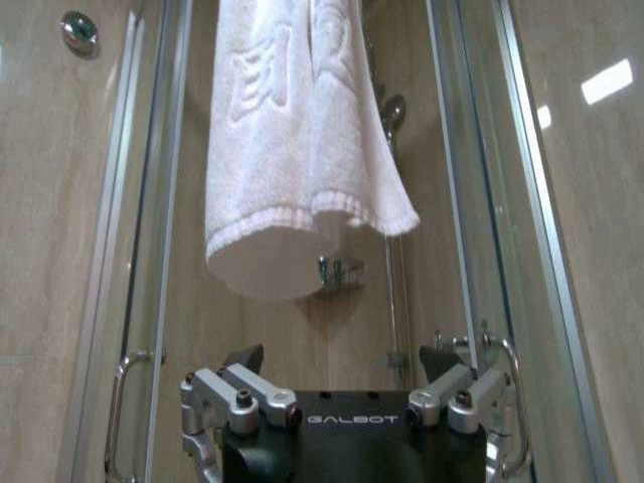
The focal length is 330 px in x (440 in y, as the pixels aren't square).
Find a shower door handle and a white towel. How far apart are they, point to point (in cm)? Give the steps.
Shower door handle: at (139, 356), depth ≈ 53.0 cm
White towel: at (300, 163), depth ≈ 34.8 cm
Gap across the image ≈ 34.0 cm
Depth gap = 53.0 − 34.8 = 18.2 cm
Distance = √(gap across the image² + depth gap²) = √(34.0² + 18.2²) = 38.6 cm
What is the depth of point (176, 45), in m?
0.694
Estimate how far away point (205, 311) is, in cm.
107.6
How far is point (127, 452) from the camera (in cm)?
49.1
